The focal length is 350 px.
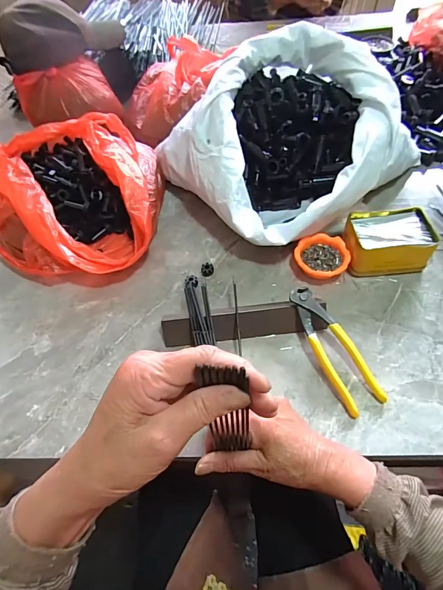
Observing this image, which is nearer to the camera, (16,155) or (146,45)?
(16,155)

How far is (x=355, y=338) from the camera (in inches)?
18.26

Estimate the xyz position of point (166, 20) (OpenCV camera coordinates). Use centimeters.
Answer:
(-16.7, -82.8, 107.0)

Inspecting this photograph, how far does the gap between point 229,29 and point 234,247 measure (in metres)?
0.974

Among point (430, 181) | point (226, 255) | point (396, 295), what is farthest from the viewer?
point (430, 181)

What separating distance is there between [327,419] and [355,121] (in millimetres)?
443

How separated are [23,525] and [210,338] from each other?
270 mm

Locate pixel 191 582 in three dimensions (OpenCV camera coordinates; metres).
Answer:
(-0.037, 0.360, 0.444)

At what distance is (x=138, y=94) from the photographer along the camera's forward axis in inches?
30.83

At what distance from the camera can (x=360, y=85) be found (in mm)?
549

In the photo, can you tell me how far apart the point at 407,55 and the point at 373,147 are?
0.525 m

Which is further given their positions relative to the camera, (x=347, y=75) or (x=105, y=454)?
(x=347, y=75)

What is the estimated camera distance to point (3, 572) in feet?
0.707

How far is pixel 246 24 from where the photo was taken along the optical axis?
1.173 metres

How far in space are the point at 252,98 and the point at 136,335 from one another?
0.445 meters

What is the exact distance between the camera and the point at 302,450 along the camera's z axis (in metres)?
0.338

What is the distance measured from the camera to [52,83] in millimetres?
705

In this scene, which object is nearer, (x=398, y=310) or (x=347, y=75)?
(x=398, y=310)

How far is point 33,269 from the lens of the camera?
0.534 m

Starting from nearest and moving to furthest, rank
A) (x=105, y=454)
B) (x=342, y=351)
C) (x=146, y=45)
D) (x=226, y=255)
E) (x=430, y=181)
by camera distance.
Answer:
(x=105, y=454) → (x=342, y=351) → (x=226, y=255) → (x=430, y=181) → (x=146, y=45)

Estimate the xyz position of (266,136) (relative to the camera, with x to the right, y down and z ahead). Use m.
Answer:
(0.075, -0.264, 0.592)

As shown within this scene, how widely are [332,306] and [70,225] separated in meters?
0.424

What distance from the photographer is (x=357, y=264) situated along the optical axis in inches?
20.16
